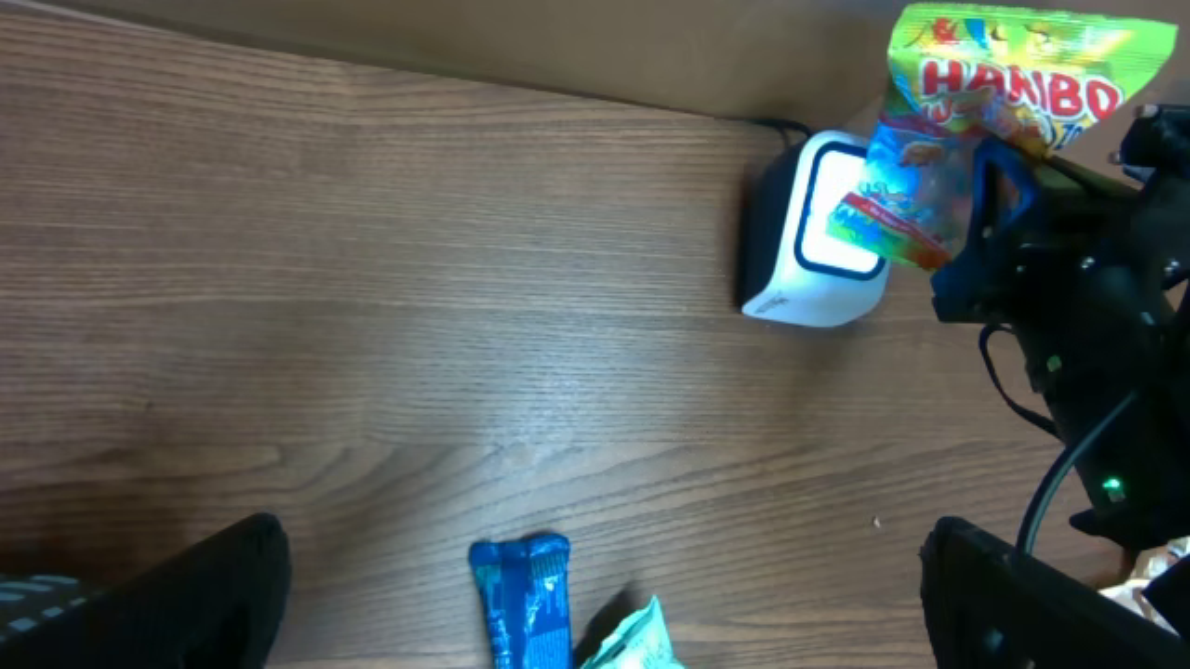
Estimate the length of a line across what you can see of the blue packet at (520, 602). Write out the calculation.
Actual size ≈ 4.9 cm
Edges: (483, 603), (565, 601)
Size in the image = √((565 - 483)² + (603 - 601)²) = 82 px
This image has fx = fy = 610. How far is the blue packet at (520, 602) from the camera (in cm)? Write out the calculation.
Distance = focal length × actual size / size in the image = 610 × 4.9 / 82 = 36.5 cm
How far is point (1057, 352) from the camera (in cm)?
26.6
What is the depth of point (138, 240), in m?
0.355
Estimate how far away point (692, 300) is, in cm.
45.1
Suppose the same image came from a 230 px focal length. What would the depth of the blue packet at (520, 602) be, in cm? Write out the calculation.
Distance = focal length × actual size / size in the image = 230 × 4.9 / 82 = 13.7 cm
